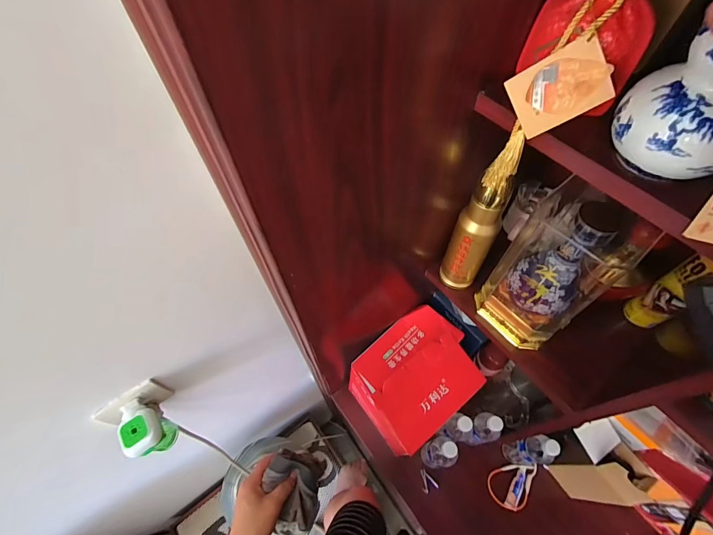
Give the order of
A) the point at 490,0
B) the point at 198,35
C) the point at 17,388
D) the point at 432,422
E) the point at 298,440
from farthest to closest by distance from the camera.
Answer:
the point at 298,440 → the point at 432,422 → the point at 17,388 → the point at 490,0 → the point at 198,35

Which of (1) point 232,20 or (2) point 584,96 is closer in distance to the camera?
(1) point 232,20

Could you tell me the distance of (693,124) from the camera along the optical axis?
270 millimetres

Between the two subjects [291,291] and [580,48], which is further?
[291,291]

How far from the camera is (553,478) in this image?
89.2cm

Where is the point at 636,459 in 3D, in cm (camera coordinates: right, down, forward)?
(59.8, 41.2, 72.7)

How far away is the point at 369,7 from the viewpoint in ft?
0.80

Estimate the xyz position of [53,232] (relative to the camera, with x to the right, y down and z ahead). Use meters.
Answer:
(-0.240, -0.027, 0.269)

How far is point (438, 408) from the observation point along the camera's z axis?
29.44 inches

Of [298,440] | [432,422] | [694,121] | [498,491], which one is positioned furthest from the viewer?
[298,440]

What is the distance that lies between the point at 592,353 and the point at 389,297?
425 mm

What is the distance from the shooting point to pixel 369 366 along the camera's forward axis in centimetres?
79.7

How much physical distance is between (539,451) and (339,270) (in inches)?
26.93

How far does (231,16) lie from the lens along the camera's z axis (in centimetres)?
19.6

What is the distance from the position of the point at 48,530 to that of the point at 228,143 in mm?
761

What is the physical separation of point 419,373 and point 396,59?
64.6cm

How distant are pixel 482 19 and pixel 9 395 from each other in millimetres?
624

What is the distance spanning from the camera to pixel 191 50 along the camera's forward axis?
19.6 centimetres

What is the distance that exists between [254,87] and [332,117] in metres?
0.08

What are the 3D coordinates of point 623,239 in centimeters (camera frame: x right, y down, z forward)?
(42.0, -4.3, 53.7)

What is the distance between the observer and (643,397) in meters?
0.46

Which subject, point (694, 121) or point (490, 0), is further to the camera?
point (490, 0)

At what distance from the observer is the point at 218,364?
625 mm
